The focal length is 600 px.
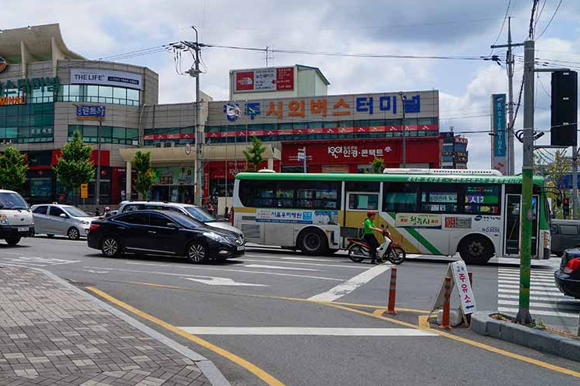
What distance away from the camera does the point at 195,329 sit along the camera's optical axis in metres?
8.69

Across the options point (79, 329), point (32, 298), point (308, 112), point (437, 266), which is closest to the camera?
point (79, 329)

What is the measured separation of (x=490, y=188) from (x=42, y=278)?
14.8 metres

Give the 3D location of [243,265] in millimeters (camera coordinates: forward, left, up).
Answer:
(17420, 1364, -2108)

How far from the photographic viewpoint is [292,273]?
16.1 m

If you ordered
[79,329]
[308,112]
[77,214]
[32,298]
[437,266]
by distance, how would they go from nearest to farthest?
[79,329]
[32,298]
[437,266]
[77,214]
[308,112]

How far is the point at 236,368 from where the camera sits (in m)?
6.66

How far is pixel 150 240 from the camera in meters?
18.0

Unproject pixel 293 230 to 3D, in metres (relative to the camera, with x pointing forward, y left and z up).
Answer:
(22.52, -0.11, -1.40)

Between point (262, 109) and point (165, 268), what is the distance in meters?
43.7

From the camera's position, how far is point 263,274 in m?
15.6

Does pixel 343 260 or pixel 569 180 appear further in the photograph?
pixel 569 180

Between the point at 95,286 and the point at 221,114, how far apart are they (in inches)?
1891

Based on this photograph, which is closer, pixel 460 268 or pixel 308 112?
pixel 460 268

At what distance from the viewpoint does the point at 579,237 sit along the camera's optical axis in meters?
29.3

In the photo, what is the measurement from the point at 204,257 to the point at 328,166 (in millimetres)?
38489

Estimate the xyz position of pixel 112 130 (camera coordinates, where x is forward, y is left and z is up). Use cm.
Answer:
(5736, 1713, 604)

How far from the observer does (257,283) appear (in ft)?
46.1

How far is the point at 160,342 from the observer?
7146mm

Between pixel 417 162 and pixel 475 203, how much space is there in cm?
3266

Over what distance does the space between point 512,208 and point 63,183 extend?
37124 millimetres

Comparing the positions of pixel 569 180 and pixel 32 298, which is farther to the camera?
pixel 569 180

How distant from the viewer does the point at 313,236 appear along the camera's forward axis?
2238 centimetres
